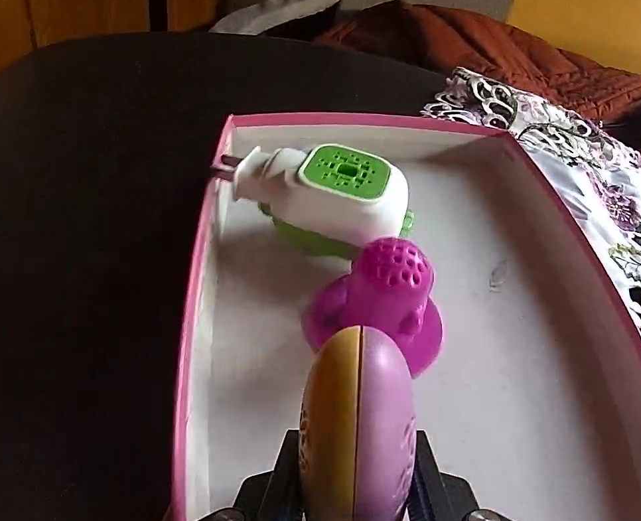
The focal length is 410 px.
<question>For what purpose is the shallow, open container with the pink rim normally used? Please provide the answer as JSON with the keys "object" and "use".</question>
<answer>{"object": "shallow open container with a pink rim", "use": "holding or carrying items"}</answer>
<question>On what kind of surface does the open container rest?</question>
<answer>A dark tabletop</answer>
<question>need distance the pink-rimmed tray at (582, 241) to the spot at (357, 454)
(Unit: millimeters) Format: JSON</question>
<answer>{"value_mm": 180}</answer>
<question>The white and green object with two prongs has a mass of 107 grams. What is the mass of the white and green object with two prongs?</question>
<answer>107 grams</answer>
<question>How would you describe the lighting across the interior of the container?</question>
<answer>The lighting is uneven, with soft shadows along the right side of the interior.</answer>
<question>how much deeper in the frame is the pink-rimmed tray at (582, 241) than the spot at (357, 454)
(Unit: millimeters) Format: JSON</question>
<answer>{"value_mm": 111}</answer>
